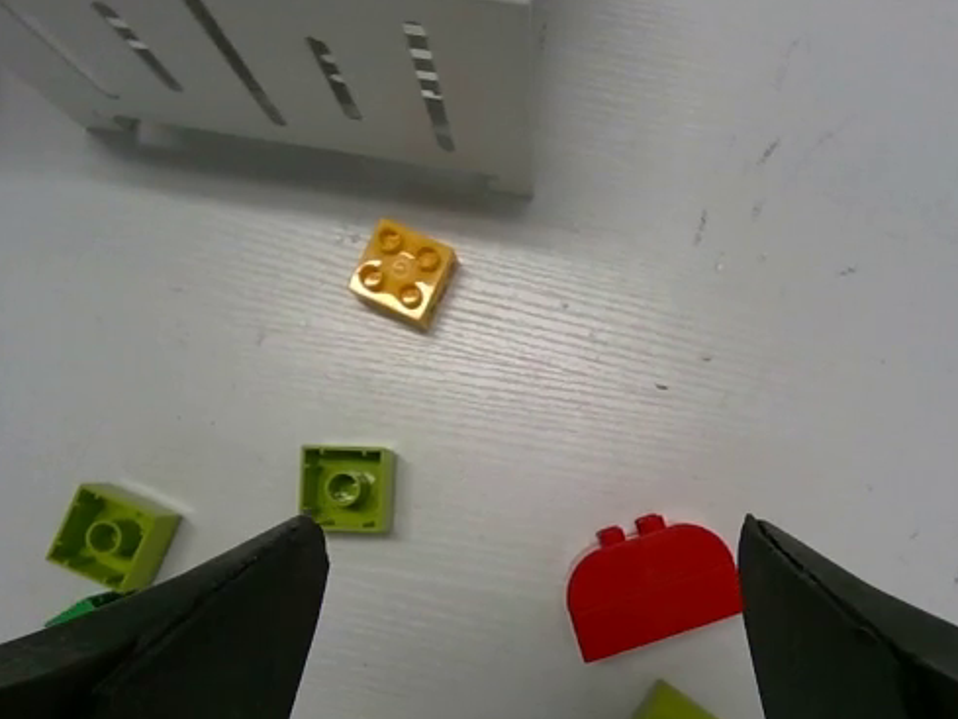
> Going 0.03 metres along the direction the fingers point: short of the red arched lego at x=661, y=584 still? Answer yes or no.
yes
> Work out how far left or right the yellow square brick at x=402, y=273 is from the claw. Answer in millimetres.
left 57 millimetres
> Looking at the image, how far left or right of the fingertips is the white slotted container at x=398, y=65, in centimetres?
left 4.4 centimetres
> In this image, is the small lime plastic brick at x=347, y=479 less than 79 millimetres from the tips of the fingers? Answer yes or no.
no
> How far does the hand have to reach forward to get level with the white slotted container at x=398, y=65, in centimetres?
about 15.1 centimetres
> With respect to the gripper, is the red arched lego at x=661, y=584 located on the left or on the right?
right
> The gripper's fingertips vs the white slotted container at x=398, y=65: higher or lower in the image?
lower
